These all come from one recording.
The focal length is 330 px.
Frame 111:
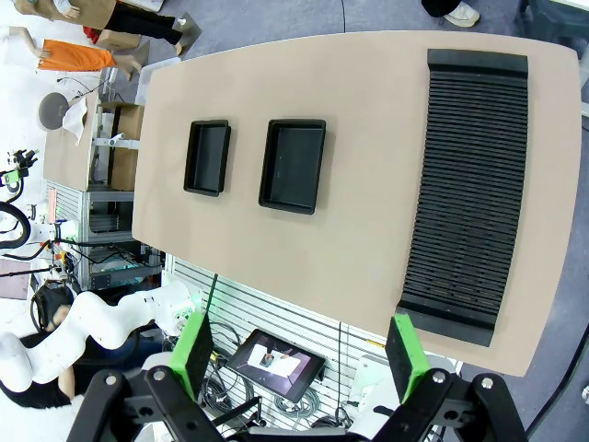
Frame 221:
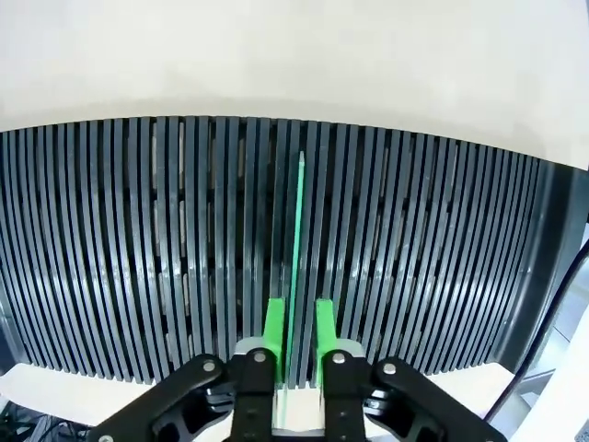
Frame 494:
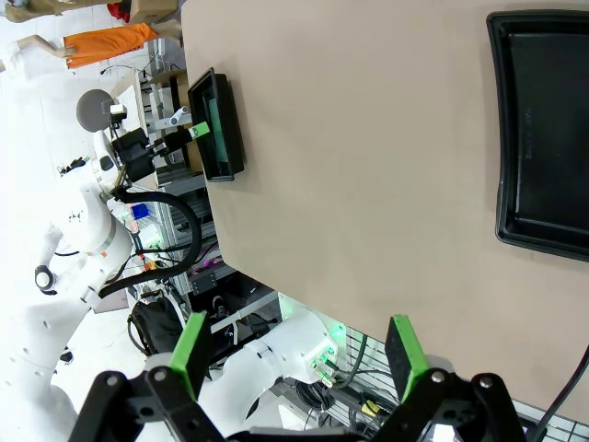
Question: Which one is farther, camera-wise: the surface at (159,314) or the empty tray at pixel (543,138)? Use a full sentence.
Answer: When the surface at (159,314) and the empty tray at pixel (543,138) are compared by camera distance, the farther is the surface at (159,314).

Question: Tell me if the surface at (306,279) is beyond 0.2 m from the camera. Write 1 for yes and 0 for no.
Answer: 1

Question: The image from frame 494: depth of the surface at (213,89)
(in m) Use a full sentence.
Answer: The z-distance from the camera to the surface at (213,89) is 0.545 m.

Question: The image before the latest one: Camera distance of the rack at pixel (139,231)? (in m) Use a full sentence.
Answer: The rack at pixel (139,231) has a depth from the camera of 0.170 m.

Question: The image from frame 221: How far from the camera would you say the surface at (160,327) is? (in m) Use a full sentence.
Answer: From where the picture was taken, the surface at (160,327) is about 0.189 m away.

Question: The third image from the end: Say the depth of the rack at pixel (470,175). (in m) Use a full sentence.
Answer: The camera depth at the rack at pixel (470,175) is 0.483 m.

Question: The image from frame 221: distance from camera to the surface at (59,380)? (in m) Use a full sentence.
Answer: From where the picture was taken, the surface at (59,380) is about 0.214 m away.

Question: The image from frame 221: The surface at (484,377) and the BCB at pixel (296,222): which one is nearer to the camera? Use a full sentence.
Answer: Of the surface at (484,377) and the BCB at pixel (296,222), the lower depth value goes to the BCB at pixel (296,222).

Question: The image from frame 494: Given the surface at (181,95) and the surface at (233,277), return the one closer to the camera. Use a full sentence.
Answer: Between the surface at (233,277) and the surface at (181,95), the nearer to the camera turns out to be the surface at (181,95).

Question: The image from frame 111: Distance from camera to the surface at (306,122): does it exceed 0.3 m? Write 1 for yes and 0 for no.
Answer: 1

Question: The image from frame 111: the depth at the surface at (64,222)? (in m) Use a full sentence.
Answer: By my estimate, the surface at (64,222) is 1.684 m from the camera.

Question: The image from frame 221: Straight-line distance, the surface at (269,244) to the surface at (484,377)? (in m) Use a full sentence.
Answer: The Euclidean distance from the surface at (269,244) to the surface at (484,377) measures 0.270 m.

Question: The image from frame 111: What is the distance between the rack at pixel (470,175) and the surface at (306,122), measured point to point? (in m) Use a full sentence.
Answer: Measured in 3D, the distance from the rack at pixel (470,175) to the surface at (306,122) is 0.336 m.

